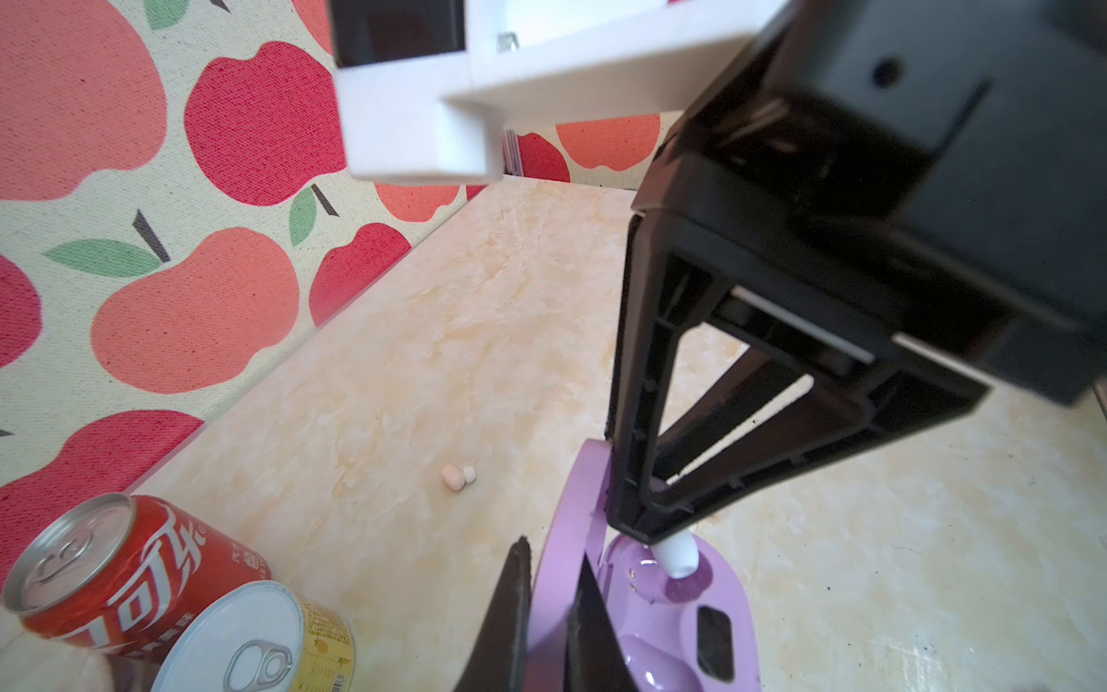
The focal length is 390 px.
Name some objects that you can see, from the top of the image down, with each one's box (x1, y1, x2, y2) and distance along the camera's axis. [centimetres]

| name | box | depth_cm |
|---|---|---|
| small pink object | [440, 464, 466, 492] | 31.3 |
| red soda can | [2, 493, 270, 663] | 19.2 |
| yellow tin can | [153, 581, 355, 692] | 20.8 |

